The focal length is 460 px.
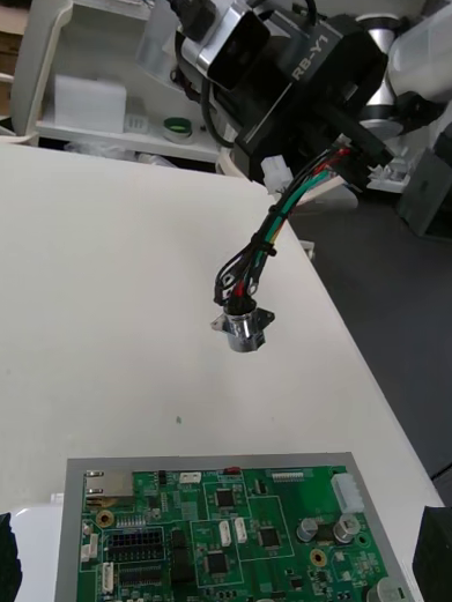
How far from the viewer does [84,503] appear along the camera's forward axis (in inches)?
9.64

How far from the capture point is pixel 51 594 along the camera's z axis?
23.7 centimetres

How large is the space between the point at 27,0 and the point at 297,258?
2161 mm

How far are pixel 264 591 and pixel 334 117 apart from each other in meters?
0.28

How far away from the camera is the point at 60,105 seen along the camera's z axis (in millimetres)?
2480

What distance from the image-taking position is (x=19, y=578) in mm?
104

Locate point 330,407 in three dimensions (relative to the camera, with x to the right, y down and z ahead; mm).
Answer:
(130, 134, 563)

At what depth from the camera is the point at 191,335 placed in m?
0.60

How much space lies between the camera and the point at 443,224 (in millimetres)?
3105

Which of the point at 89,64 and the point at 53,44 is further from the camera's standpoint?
the point at 89,64

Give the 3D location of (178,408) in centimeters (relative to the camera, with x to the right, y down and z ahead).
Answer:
(-5.3, 12.2, 50.8)

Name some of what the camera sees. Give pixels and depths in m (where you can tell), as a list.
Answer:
- socket (242, 329)
- board (246, 566): 0.238 m

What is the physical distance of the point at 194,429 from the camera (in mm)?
490

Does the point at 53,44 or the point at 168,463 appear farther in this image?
the point at 53,44

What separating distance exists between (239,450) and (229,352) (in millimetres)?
146

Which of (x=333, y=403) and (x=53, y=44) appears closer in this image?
(x=333, y=403)

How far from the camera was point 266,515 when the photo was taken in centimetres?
26.3

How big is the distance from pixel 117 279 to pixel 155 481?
0.44 m
